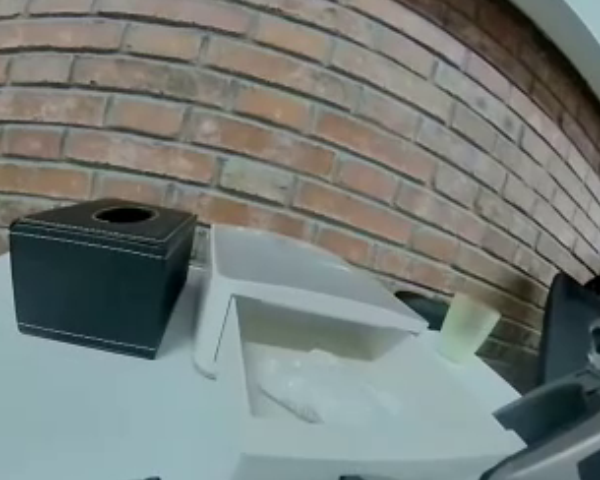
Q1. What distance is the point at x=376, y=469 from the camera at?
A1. 8.4 cm

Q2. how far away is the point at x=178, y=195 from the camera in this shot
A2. 44.9 cm

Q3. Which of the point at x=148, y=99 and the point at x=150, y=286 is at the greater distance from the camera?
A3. The point at x=148, y=99

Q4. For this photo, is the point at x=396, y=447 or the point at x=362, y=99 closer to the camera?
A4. The point at x=396, y=447

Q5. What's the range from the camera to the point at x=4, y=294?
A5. 21.3 cm

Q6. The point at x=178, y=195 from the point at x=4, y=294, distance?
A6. 28.2 cm

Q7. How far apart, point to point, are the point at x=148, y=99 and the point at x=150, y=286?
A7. 35.1 cm

